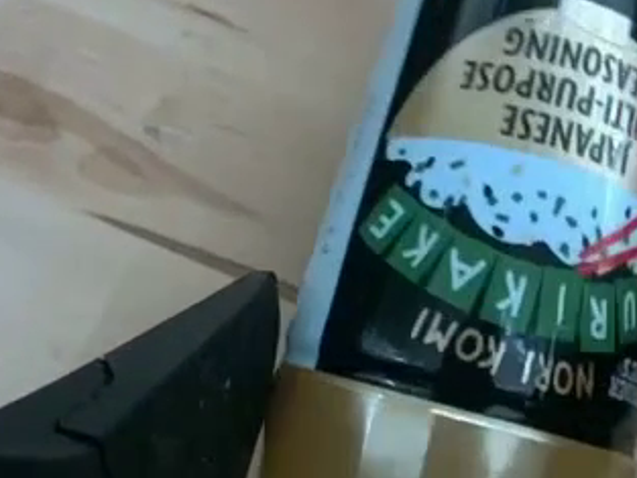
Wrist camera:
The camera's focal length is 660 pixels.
Distance of the point at [159, 336] from the lens? A rough figure will do.
85 mm.
Distance of the point at [47, 171] from the lens? A rough figure will do.
170 mm.
Distance of the point at [589, 289] from the lens? A rough figure will do.
89 mm.
Distance of the point at [560, 23] from the lens? A rough figure will do.
96 mm.
